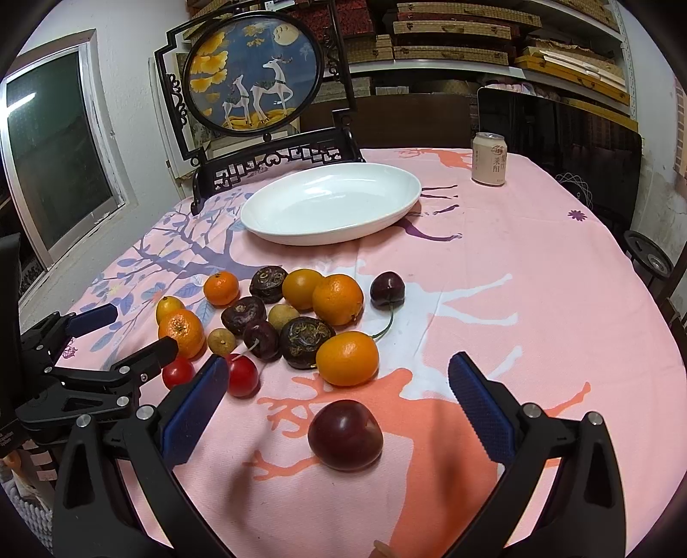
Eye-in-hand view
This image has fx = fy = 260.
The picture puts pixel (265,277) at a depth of 0.248 m.
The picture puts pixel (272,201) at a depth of 0.416 m.
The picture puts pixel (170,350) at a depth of 0.146 m.
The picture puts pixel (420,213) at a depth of 0.338 m.
